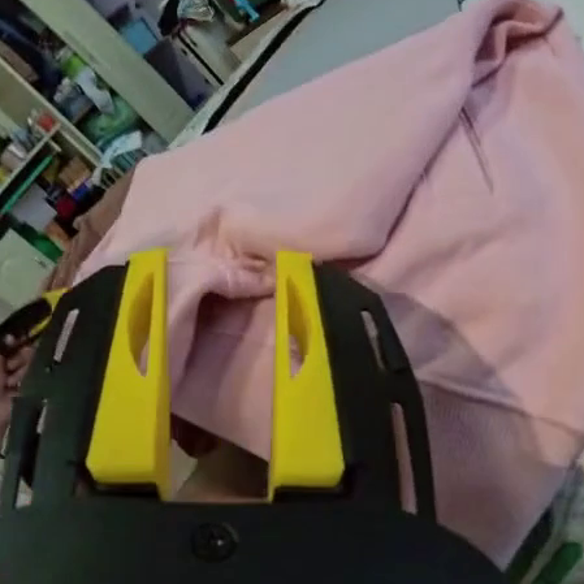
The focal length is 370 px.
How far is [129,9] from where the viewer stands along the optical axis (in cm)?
249.5

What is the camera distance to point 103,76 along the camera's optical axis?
90.83 inches

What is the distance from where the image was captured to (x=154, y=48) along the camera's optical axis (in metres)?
2.711

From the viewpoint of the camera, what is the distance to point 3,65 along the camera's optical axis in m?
1.766

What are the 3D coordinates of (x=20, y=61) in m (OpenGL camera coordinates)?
(-1.933, 1.708, -1.866)

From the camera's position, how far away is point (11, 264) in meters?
2.027

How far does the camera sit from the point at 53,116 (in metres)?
2.102

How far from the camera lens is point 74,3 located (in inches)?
79.46

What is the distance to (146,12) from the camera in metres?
2.567

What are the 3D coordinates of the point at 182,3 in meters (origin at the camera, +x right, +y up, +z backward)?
(-0.675, 2.030, -2.016)

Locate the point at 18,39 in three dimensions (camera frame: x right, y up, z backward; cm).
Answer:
(-197.8, 192.1, -183.6)

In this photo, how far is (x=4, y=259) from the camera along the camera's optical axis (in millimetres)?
1986
